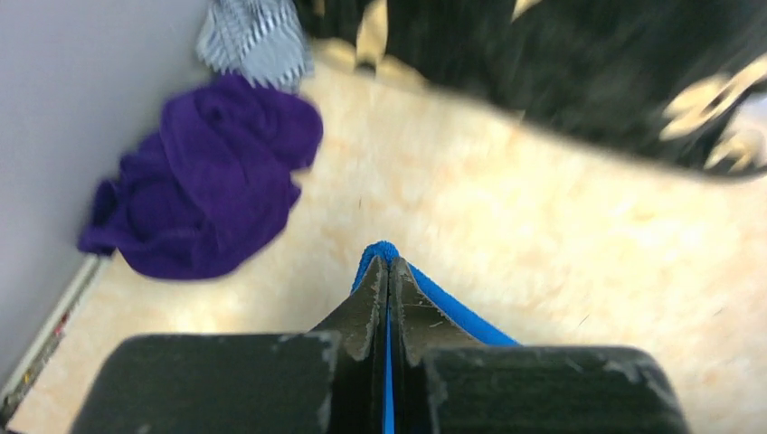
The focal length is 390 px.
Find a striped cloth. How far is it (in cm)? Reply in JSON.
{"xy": [251, 42], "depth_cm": 42.5}
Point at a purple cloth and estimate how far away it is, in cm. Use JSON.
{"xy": [193, 210], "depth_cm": 39.1}
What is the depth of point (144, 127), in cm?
43.6
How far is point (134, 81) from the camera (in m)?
0.40
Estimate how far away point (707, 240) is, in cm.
51.5
